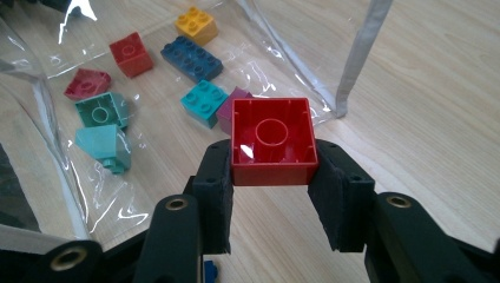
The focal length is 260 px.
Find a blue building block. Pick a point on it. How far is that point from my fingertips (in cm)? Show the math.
Where the fingertips would meet: at (269, 156), depth ≈ 11.2 cm
Blue building block: at (190, 58), depth ≈ 25.4 cm
Forward = object depth - fingertip depth = 25.4 - 11.2 = 14.2 cm
Right of the fingertips ≈ -6.7 cm
Down from the fingertips ≈ -8.9 cm
Total distance = √(forward² + right² + down²) = √(14.2² + (-6.7)² + (-8.9)²) = 18.0 cm
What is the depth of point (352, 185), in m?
0.071
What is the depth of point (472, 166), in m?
0.210
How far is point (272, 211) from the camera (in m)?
0.204
